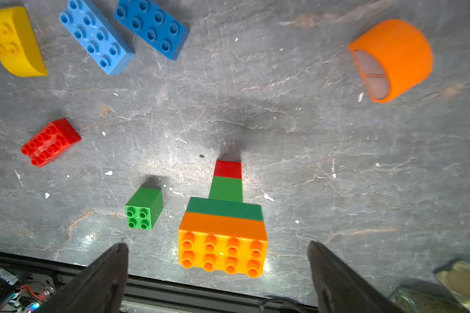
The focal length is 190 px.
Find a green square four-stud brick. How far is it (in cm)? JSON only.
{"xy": [144, 207], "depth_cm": 22.6}
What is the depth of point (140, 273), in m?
0.324
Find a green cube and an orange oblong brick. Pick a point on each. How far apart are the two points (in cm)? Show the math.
Green cube: pixel (227, 188), depth ~ 18.4 cm
Orange oblong brick: pixel (391, 52), depth ~ 15.3 cm
Offset across the image ~ 17.4 cm
Depth offset = 18.4 - 15.3 = 3.1 cm
Straight-line distance = sqrt(offset across the image**2 + depth offset**2) = sqrt(17.4**2 + 3.1**2) = 17.7 cm
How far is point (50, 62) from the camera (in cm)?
21.4
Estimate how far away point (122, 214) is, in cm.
28.3
